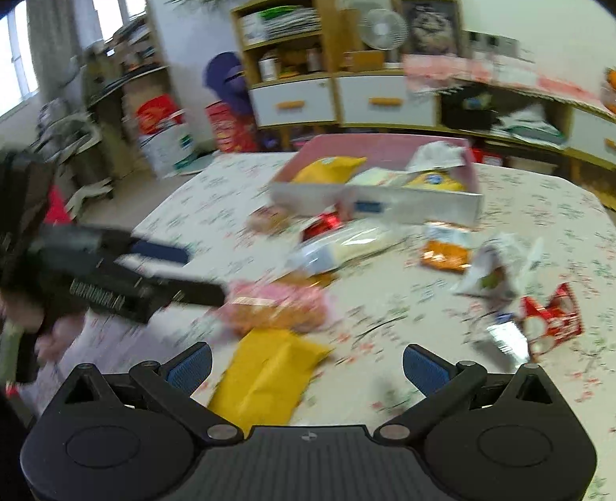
Prompt: Verify: pixel (x=120, y=127) has smaller depth from the camera than pixel (x=435, y=110). Return a boolean.
Response: false

Prompt: What's the depth of pixel (x=211, y=336) in this frame (cm)?
Response: 24 centimetres

Prompt: Which of these is closer to the viewer: pixel (x=316, y=296) or pixel (x=437, y=82)?
Response: pixel (x=316, y=296)

Prompt: Quick one: depth of pixel (x=467, y=251) (cm)?
Response: 25 centimetres

Prompt: Taking depth into account, what's the distance between pixel (x=316, y=296) and pixel (x=120, y=127) (cm)?
Response: 221 centimetres

Prompt: How far into the scene is pixel (x=69, y=197), counting from the camera (cm)?
Response: 159 centimetres

Prompt: What is the distance between pixel (x=467, y=251) and pixel (x=435, y=110), measured point to point (cm)?
Response: 90 centimetres

